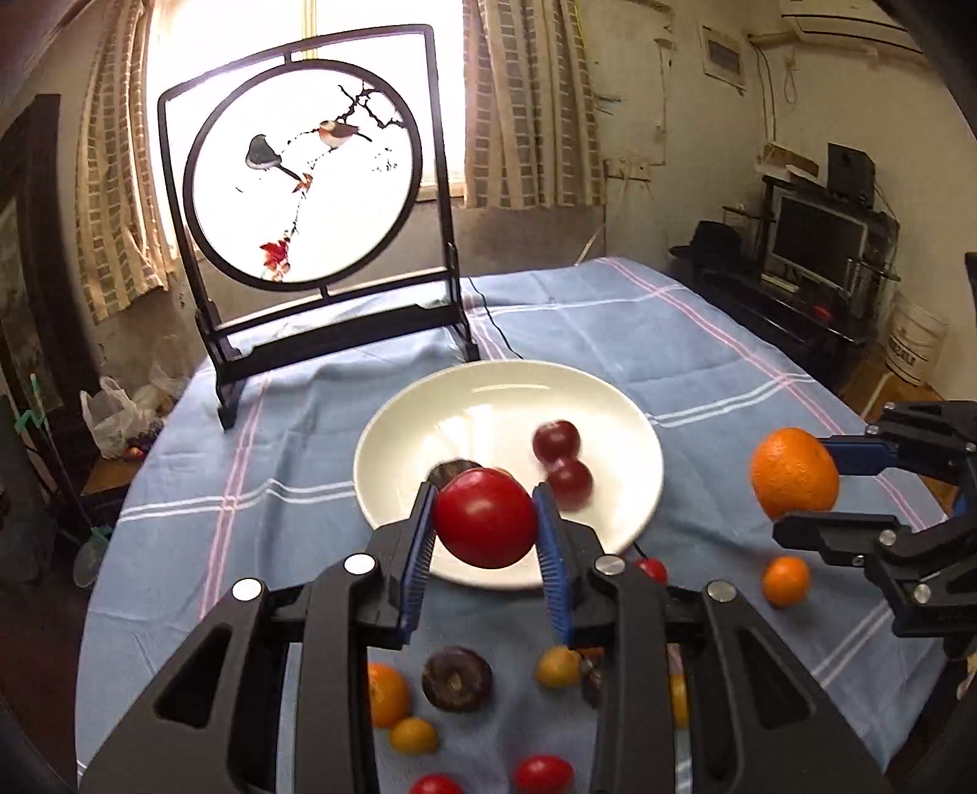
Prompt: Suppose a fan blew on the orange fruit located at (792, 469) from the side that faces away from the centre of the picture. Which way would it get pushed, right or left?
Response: Left

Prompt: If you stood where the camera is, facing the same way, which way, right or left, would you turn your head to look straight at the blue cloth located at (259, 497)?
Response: Left

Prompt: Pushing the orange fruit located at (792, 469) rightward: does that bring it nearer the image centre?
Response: No

